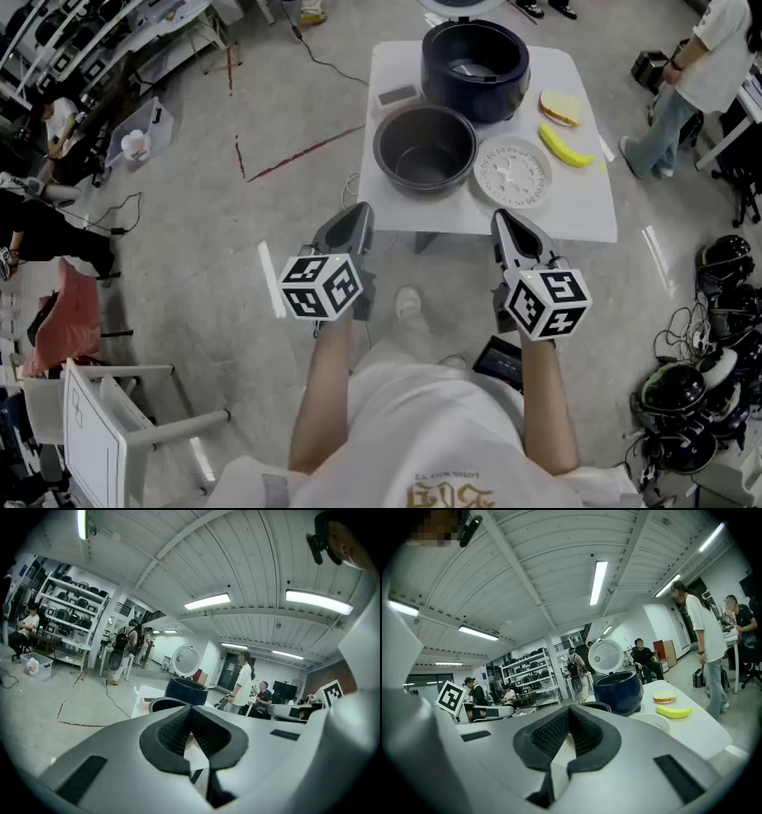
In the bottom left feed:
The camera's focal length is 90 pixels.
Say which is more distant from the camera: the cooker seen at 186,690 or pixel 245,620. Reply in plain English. That would be pixel 245,620.
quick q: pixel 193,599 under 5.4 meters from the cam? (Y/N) Y
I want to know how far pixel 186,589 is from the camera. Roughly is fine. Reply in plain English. It's roughly 2.0 meters from the lens.
